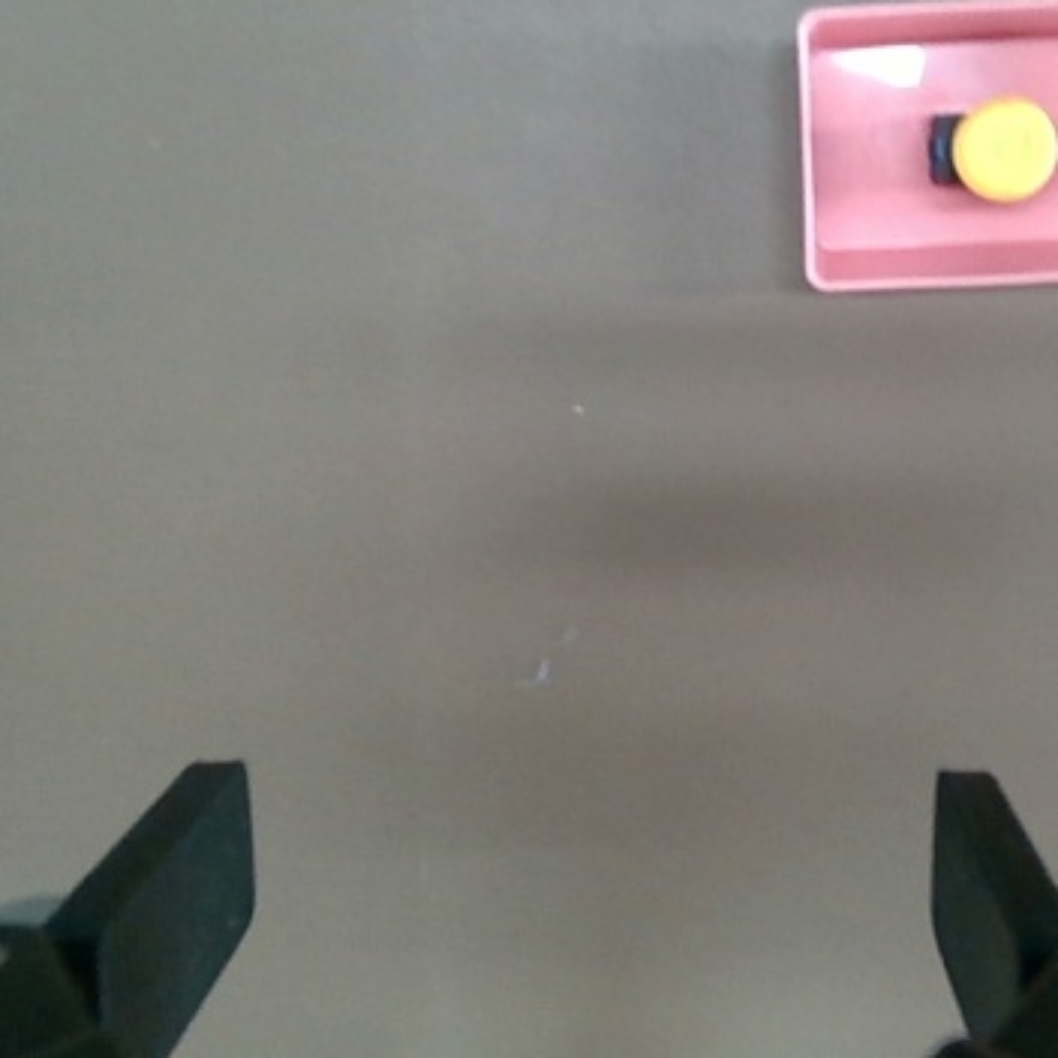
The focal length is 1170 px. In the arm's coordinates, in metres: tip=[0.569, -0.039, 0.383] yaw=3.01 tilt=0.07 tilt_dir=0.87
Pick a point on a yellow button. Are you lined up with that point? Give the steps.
Yellow button: pixel (1005, 139)
Where the gripper would land: (680, 361)
Offset right in the image ≈ 0.127 m
Offset up in the image ≈ 0.099 m
Image right, in the arm's axes = (cos(yaw), sin(yaw)) = (cos(3.01), sin(3.01)) = (-0.991, 0.131)
Image up, in the arm's axes = (-sin(yaw), cos(yaw)) = (-0.131, -0.991)
Move = offset right × image right + offset up × image up = 0.127 × (-0.991, 0.131) + 0.099 × (-0.131, -0.991) = (-0.139, -0.081) m
New position = tip + move = (0.569, -0.039) + (-0.139, -0.081) = (0.430, -0.120) m
Length of the move = √((-0.139)² + (-0.081)²) = 0.161 m
Lined up (within 0.02 m)? 0.161 ≥ 0.02, so no
